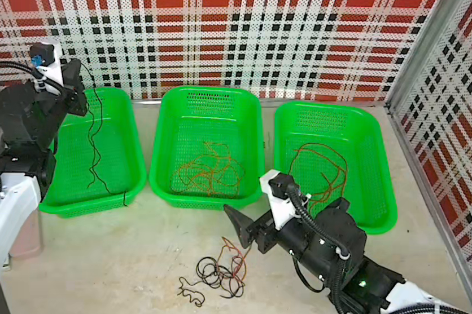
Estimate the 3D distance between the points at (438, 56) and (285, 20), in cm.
40.9
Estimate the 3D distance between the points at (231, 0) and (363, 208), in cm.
60.6
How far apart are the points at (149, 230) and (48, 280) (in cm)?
24.4
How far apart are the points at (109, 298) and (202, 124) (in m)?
0.533
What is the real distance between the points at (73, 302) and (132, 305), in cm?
12.8
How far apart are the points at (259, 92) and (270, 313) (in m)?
0.660
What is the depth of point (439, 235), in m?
0.996
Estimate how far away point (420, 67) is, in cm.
112.1
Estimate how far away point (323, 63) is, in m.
1.194
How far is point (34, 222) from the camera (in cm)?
95.0
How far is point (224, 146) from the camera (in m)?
1.140
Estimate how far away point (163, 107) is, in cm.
110.8
